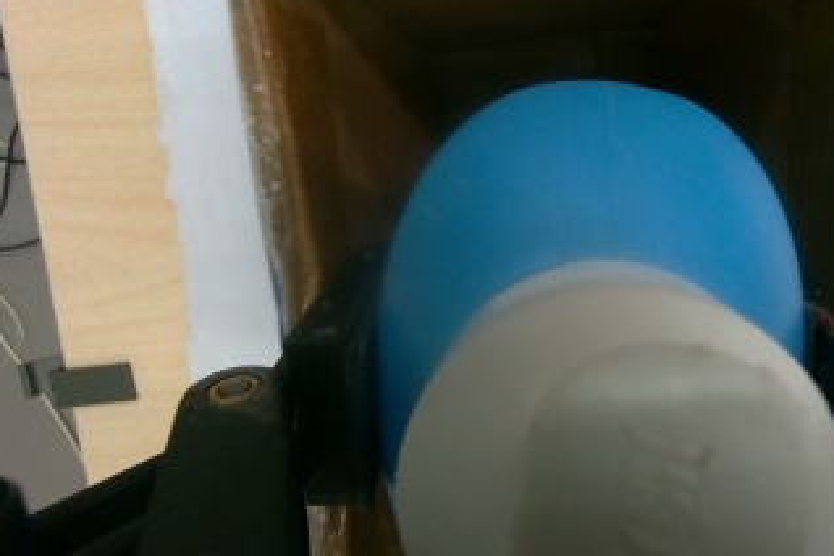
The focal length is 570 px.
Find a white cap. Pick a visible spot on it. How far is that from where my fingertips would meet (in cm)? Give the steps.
Where the fingertips would meet: at (552, 279), depth ≈ 11.4 cm
White cap: at (620, 431), depth ≈ 5.2 cm
Forward = object depth − fingertip depth = 5.2 − 11.4 = -6.2 cm
Right of the fingertips ≈ 0.1 cm
Down from the fingertips ≈ 1.0 cm
Total distance = √(forward² + right² + down²) = √((-6.2)² + 0.1² + 1.0²) = 6.3 cm
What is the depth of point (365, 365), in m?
0.076
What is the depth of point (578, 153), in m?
0.073
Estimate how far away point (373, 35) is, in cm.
14.8
